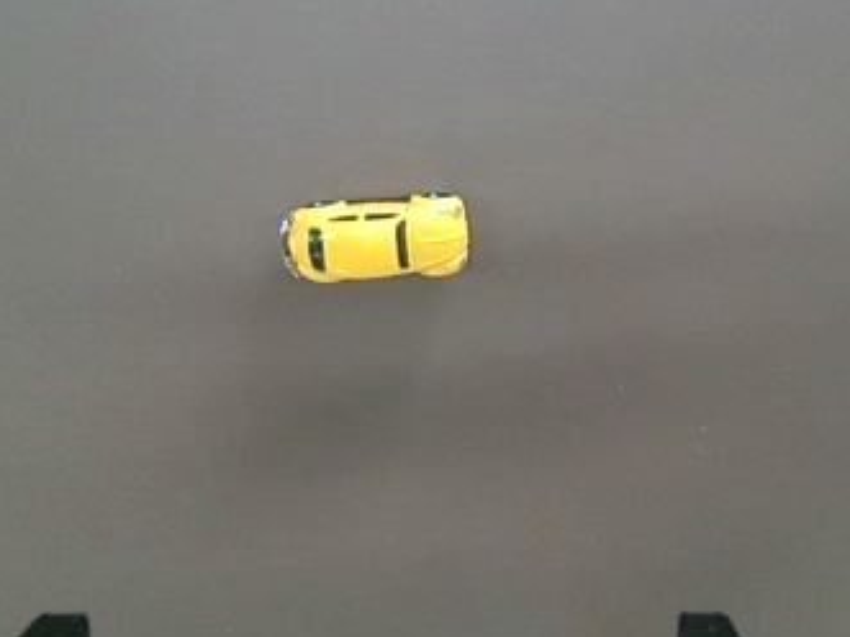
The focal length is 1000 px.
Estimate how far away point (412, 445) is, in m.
0.638
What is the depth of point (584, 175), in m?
0.596
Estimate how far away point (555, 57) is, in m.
0.579
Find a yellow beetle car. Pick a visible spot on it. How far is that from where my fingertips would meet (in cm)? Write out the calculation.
Where the fingertips would meet: at (387, 629), depth ≈ 16.4 cm
Yellow beetle car: at (353, 240), depth ≈ 57.3 cm
Forward = object depth - fingertip depth = 57.3 - 16.4 = 40.9 cm
Right of the fingertips ≈ -4.5 cm
Down from the fingertips ≈ -6.9 cm
Distance = sqrt(forward^2 + right^2 + down^2) = sqrt(40.9^2 + (-4.5)^2 + (-6.9)^2) = 41.7 cm
